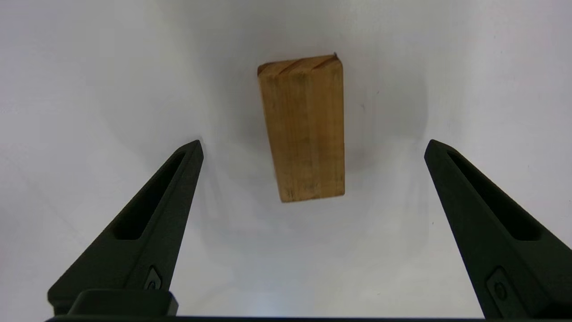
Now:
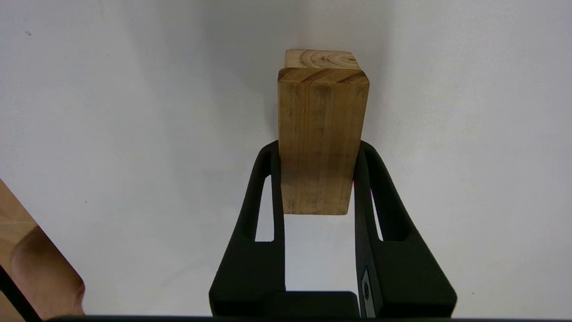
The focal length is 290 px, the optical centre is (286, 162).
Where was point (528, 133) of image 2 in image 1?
out of view
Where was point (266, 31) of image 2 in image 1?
out of view
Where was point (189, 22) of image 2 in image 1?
out of view
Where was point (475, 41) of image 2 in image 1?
out of view
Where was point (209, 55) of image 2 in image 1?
out of view
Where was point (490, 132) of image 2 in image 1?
out of view
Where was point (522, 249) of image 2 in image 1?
out of view
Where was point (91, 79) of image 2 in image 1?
out of view
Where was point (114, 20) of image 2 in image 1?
out of view
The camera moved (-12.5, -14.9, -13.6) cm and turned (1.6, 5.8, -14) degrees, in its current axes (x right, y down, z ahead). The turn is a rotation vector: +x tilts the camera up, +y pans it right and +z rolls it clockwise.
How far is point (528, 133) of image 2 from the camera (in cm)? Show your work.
Same point in image 1: out of view, so can't triangulate
Depth ~ 18.0 cm
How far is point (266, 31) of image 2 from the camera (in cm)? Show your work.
Same point in image 1: out of view, so can't triangulate
Depth ~ 14.7 cm
